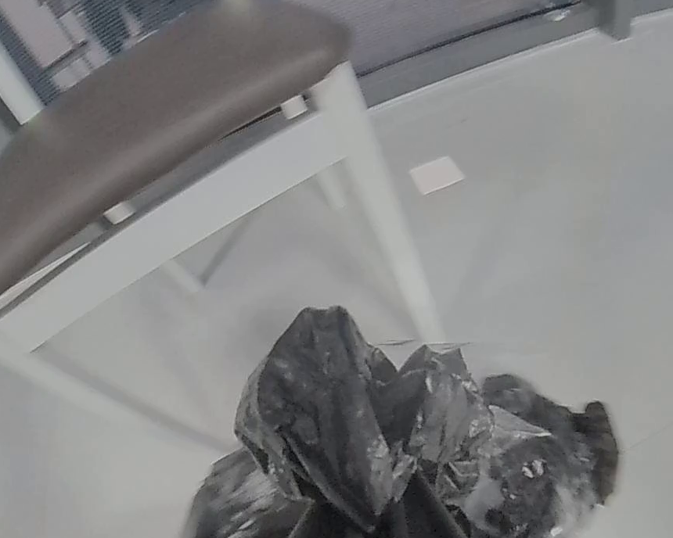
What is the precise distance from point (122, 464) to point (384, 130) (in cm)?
85.8

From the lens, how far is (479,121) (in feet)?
2.654

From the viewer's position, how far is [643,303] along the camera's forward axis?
0.466m

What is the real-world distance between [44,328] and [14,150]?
0.222 metres

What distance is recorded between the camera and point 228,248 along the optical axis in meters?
0.840

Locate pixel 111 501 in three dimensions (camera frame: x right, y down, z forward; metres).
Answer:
(-0.379, 0.386, 0.582)

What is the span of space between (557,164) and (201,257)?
0.739 meters

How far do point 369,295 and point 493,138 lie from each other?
1.389ft

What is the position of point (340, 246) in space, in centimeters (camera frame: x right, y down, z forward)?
(0.6, -4.0, 73.1)

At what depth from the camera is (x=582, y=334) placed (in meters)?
0.480

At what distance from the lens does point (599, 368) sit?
0.447m

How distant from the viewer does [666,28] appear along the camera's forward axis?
80.4cm

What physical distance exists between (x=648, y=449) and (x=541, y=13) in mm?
1059

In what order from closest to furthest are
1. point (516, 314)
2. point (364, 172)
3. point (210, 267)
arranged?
point (364, 172) < point (516, 314) < point (210, 267)

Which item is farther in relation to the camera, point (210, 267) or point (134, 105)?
point (210, 267)

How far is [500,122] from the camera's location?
2.575 feet

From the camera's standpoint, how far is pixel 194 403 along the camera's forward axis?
641 millimetres

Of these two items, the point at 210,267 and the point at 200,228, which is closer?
the point at 200,228

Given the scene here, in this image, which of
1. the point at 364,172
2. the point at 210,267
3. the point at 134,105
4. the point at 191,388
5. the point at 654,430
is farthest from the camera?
the point at 210,267

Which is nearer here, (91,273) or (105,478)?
(91,273)

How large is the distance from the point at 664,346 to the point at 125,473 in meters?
0.834

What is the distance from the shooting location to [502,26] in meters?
0.914

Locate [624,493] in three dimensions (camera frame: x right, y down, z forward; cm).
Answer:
(32.0, 25.9, 35.8)
